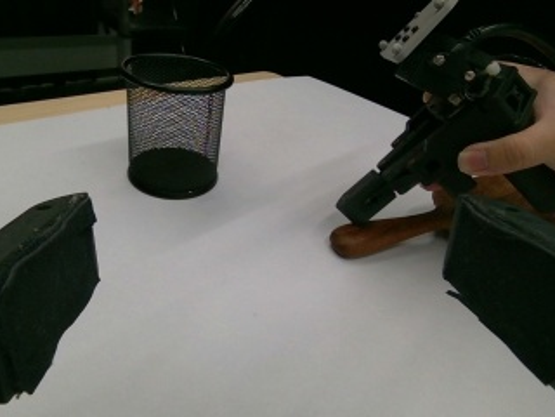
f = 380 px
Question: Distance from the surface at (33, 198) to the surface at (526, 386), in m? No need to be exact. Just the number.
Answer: 0.36

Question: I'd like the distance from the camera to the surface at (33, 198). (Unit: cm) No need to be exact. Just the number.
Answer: 28

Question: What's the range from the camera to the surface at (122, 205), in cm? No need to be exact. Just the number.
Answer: 30

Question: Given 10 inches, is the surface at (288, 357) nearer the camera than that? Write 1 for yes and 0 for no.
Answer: 1

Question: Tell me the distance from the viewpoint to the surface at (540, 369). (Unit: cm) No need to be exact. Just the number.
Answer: 7

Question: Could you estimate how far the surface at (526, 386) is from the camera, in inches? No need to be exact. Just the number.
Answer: 9

